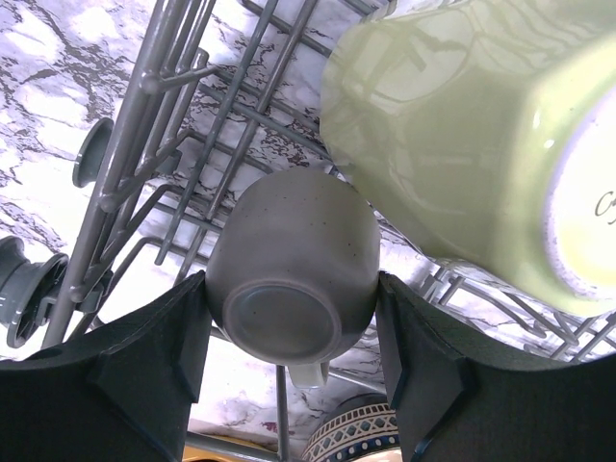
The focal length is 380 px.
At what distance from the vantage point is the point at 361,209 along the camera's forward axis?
0.440 ft

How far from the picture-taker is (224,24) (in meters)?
0.15

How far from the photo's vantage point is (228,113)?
168mm

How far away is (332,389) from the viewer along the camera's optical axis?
0.832 feet

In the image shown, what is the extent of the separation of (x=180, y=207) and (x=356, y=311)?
0.11 meters

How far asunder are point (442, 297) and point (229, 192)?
0.14 metres

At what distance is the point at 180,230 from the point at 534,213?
163 millimetres

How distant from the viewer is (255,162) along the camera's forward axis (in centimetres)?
17.8

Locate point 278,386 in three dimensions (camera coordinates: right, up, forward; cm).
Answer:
(-1.9, -9.0, 22.3)

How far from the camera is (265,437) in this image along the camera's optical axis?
26.8 cm

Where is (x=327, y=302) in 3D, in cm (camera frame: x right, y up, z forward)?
(0.5, -1.9, 10.7)

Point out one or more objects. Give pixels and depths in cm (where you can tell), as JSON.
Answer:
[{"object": "grey-green mug", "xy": [294, 264], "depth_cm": 10.7}, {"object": "yellow mug", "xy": [462, 144]}]

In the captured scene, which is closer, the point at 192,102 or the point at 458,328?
the point at 458,328

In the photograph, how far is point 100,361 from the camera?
0.07 meters

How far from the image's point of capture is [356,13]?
15.6 centimetres

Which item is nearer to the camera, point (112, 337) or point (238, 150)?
point (112, 337)

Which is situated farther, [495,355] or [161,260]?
[161,260]

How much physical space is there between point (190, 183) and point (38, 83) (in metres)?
0.07
